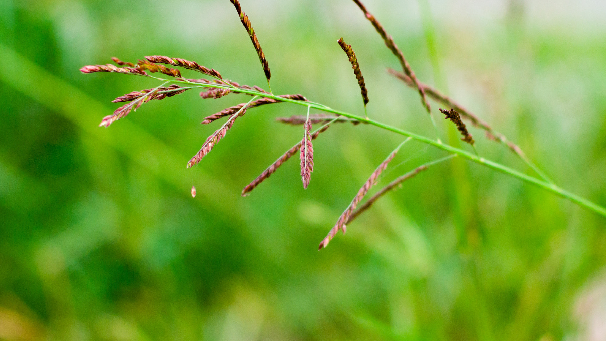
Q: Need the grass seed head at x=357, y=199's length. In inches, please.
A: It comes to about 0.6in.
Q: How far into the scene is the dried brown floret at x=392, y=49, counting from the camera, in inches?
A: I'd say 3.1in.
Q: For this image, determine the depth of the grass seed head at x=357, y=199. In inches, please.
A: It's 3.0in away.
